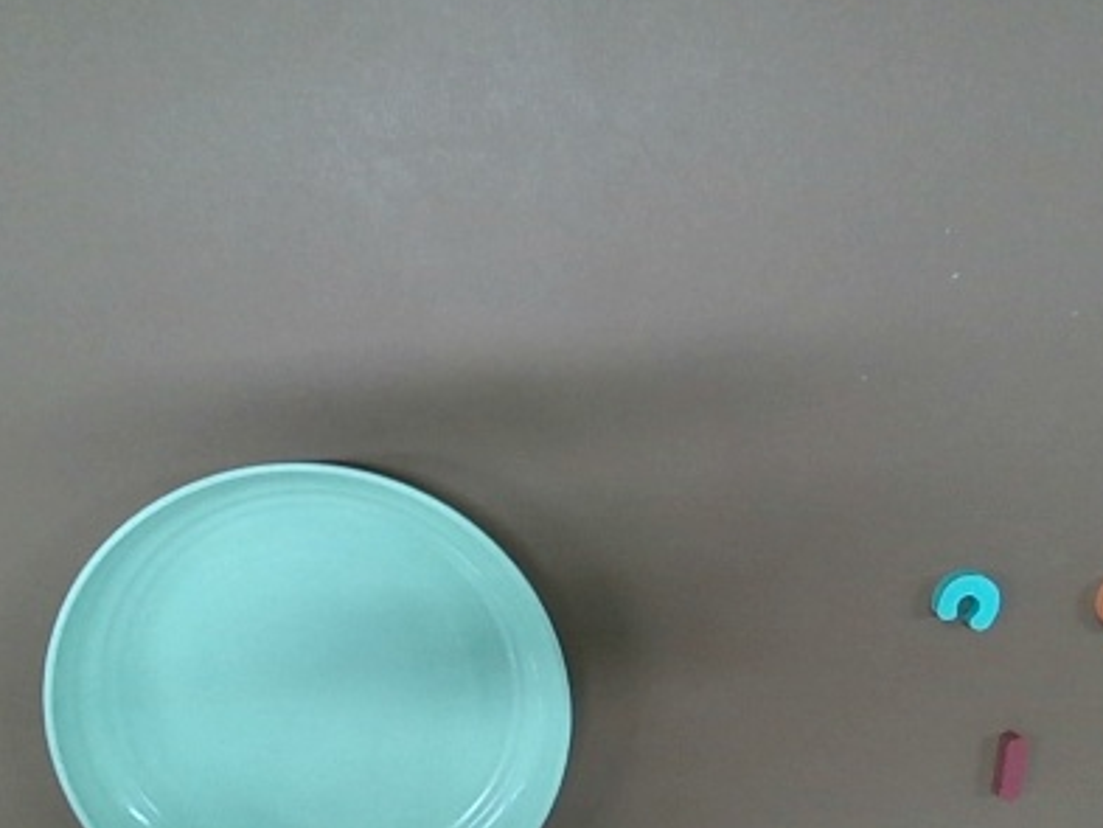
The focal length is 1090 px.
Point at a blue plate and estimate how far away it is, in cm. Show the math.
Pixel: (307, 705)
Endpoints: (46, 705), (568, 705)
Size in the image = 568 - 46 = 522 px
True size: about 19.6 cm
Distance from the camera = focal length * true size / size in the image = 1090 * 19.6 / 522 = 40.9 cm
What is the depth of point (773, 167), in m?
0.390
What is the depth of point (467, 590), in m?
0.418
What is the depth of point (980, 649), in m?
0.437
